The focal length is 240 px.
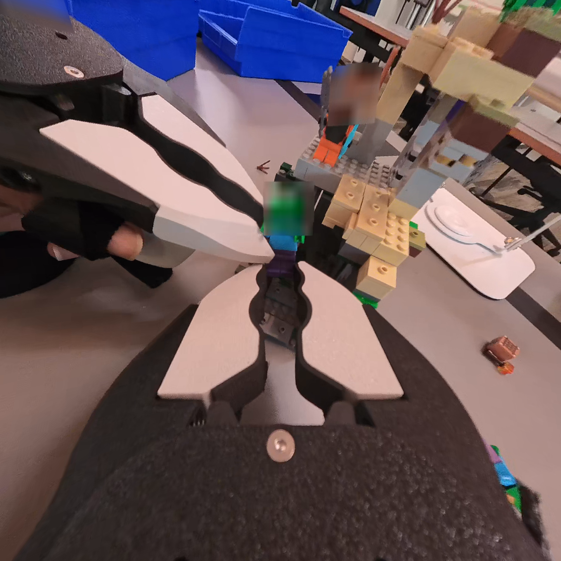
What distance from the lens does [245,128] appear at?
0.369 meters

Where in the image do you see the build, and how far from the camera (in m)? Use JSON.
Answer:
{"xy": [373, 218], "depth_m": 0.128}

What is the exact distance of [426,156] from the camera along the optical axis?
0.119 m

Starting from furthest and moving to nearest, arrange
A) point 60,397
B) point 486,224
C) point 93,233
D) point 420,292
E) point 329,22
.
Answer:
point 329,22 → point 486,224 → point 420,292 → point 60,397 → point 93,233

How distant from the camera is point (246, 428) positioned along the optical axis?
52mm

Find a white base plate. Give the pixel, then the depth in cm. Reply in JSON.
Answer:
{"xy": [473, 252], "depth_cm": 31.8}

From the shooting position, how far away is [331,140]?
14.8cm

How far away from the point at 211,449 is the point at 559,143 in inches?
74.01

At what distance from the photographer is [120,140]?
0.298 ft

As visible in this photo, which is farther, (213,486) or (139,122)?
(139,122)

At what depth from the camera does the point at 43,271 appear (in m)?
0.162

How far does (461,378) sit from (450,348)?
27 mm

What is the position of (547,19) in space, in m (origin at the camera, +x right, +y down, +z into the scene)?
(0.090, -0.088, 0.079)

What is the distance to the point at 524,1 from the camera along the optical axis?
9.6 cm

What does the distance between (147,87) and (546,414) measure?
0.373 metres

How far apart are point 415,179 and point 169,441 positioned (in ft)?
0.496

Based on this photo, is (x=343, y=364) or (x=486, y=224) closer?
(x=343, y=364)

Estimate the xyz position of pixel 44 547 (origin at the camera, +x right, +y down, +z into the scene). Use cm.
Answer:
(-4.0, 4.6, 4.0)

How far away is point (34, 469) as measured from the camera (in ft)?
0.376
